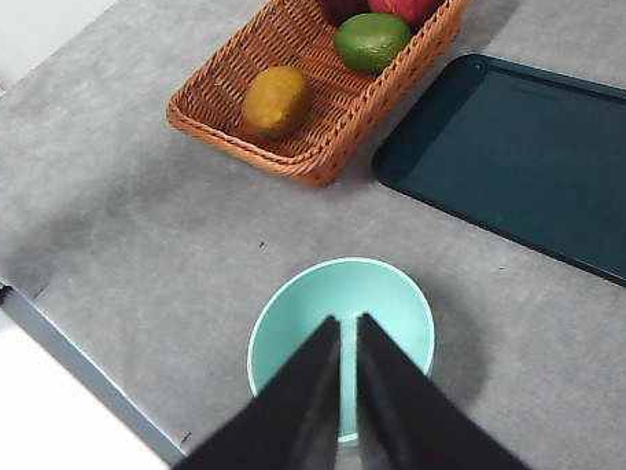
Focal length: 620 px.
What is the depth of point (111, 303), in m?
0.523
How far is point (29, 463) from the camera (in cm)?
45.4
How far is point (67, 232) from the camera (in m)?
0.594
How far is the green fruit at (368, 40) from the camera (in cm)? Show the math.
True size ≈ 6.2 cm
Opposite edges: (345, 64), (394, 15)
Size in pixels = √((394 - 345)² + (64 - 15)²) = 69 px
Depth = focal length · true size / size in pixels = 620 · 6.2 / 69 = 55.7 cm
